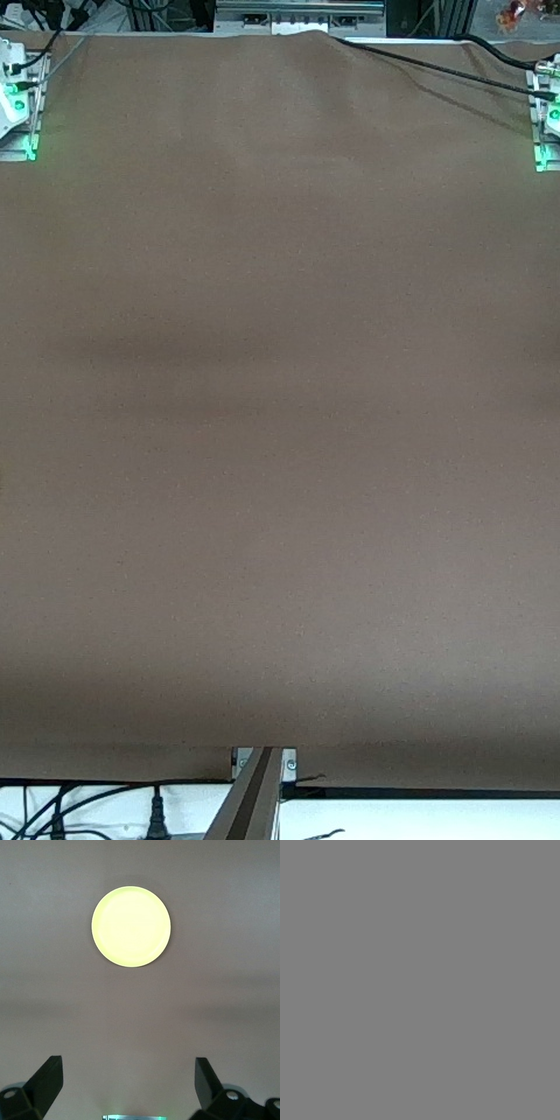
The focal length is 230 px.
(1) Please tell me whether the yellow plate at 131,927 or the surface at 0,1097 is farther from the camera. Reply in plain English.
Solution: The more distant is the yellow plate at 131,927.
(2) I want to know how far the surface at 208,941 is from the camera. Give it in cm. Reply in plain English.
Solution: Maybe 54.6 cm.
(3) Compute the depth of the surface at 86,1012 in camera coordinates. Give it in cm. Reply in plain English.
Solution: Its depth is about 60.6 cm.
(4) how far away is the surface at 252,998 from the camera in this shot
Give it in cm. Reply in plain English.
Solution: I'd say 57.5 cm.
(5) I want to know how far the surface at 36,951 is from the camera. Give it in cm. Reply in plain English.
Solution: 57.2 cm from the camera.
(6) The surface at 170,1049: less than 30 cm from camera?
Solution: nope
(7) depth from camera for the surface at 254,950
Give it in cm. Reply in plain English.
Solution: Approximately 54.5 cm.
